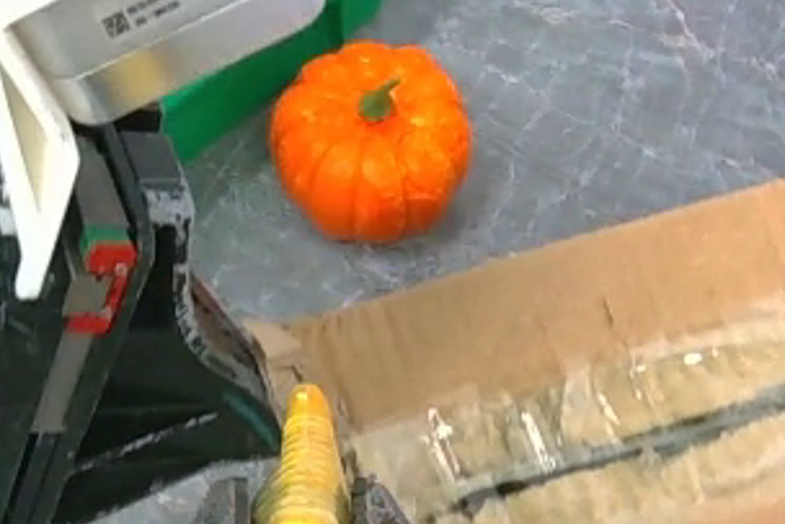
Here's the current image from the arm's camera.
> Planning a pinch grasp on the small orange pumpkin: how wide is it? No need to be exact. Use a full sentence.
The real width of the small orange pumpkin is roughly 3 inches.
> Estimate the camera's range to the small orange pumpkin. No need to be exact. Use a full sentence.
The distance between the lens and the small orange pumpkin is 15 inches.
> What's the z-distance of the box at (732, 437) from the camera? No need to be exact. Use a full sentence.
Measured from the camera, the box at (732, 437) is 9 inches away.
